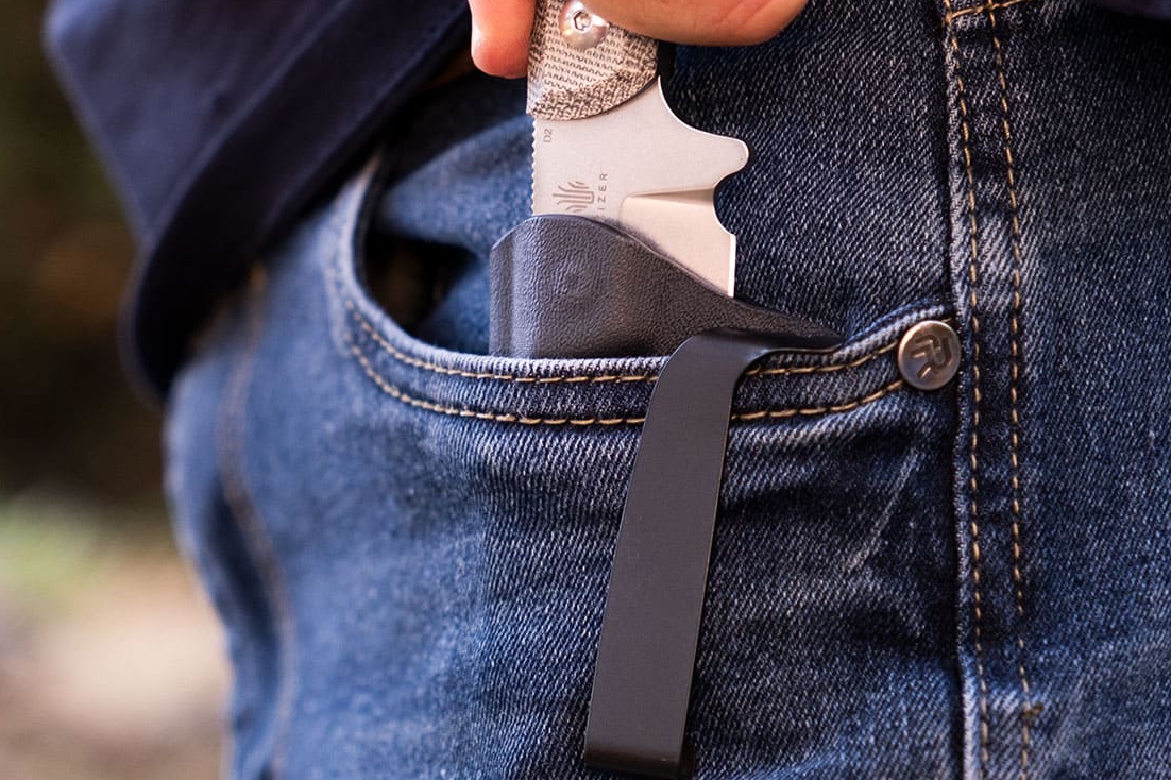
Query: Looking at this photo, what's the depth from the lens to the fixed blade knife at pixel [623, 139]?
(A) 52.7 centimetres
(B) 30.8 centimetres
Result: B
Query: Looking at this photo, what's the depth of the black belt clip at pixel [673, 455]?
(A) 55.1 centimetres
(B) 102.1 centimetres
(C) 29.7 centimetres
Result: C
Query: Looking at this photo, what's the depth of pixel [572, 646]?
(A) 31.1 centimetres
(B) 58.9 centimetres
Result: A
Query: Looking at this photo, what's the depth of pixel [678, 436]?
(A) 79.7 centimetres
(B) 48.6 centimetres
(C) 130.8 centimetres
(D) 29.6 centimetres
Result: D
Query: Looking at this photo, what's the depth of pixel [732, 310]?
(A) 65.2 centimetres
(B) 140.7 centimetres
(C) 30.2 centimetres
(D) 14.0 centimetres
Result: C
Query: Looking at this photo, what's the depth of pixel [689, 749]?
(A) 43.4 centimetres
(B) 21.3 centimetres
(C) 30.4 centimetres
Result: C
